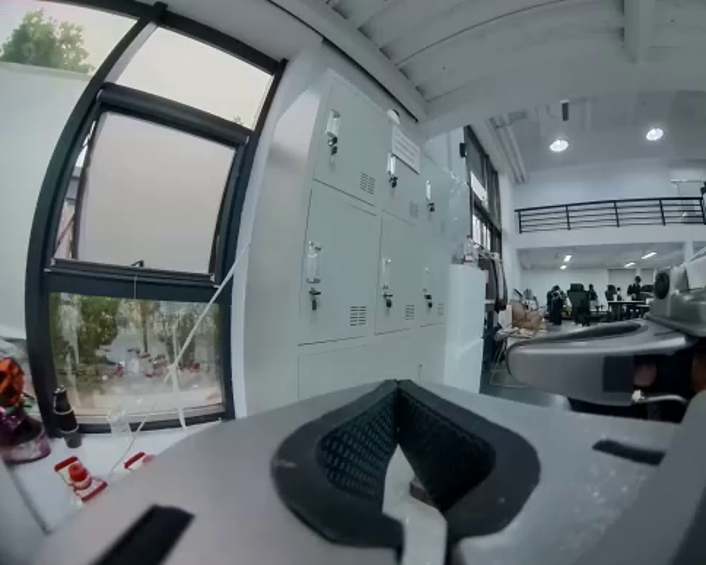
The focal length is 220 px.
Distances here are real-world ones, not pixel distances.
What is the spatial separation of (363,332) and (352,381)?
165 millimetres

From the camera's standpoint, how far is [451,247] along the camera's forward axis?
3.842 feet

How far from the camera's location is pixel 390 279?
0.805 meters

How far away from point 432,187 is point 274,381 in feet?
3.546

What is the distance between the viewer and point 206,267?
1073mm

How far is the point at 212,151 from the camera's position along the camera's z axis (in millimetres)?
1027

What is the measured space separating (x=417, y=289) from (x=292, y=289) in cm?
57.3

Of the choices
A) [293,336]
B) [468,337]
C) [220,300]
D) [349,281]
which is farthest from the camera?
[468,337]

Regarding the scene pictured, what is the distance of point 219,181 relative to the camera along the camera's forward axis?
1.080 m

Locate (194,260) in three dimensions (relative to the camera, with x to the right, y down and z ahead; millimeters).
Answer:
(-818, -104, 1045)

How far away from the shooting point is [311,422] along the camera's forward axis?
6.9 cm

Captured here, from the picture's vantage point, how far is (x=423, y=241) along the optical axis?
96.0 centimetres

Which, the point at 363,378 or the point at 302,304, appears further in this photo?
the point at 363,378

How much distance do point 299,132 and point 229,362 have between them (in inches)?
42.68

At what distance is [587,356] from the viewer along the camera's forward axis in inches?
2.67

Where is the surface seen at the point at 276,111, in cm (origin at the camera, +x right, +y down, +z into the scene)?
(-46.8, -95.0, 105.0)

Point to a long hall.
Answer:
(611,267)

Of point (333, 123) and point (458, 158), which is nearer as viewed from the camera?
point (333, 123)
